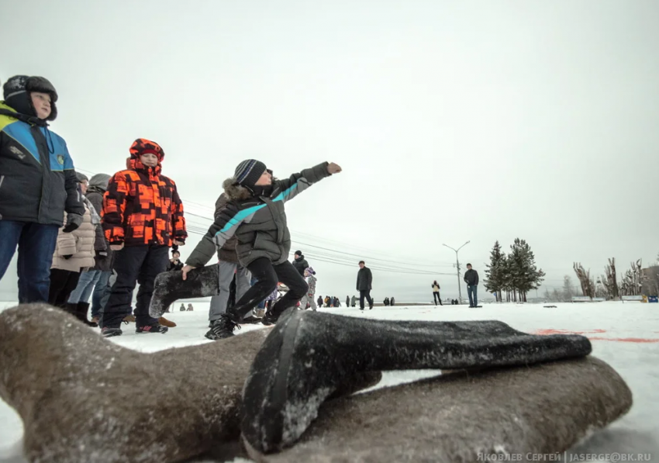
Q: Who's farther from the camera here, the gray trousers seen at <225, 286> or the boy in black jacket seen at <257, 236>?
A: The gray trousers.
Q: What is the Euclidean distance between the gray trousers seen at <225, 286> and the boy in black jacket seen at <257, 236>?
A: 89 cm.
